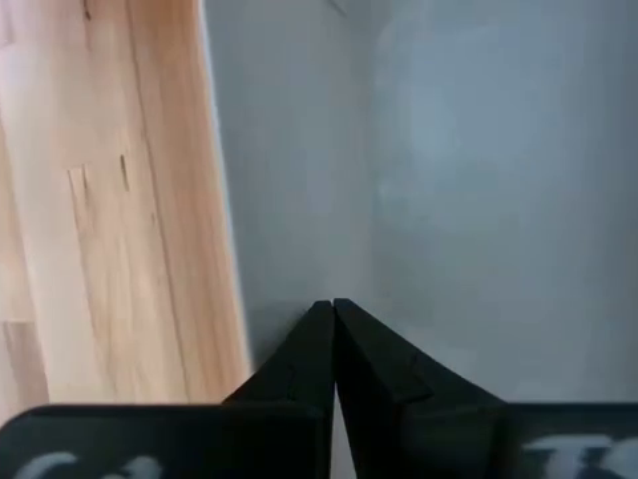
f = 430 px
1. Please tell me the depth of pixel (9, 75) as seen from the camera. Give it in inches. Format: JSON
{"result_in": 8.5}
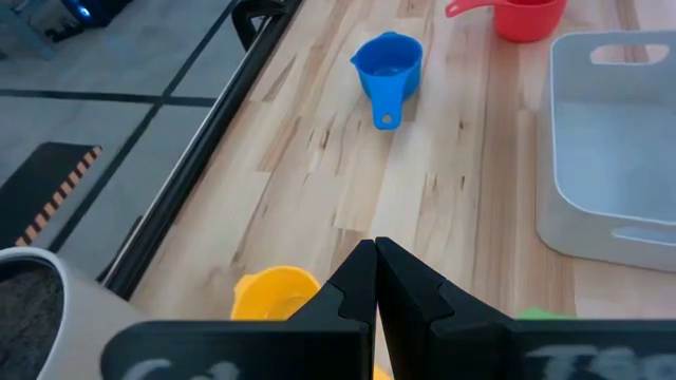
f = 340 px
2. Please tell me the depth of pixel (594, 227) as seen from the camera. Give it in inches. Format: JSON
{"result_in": 9.0}
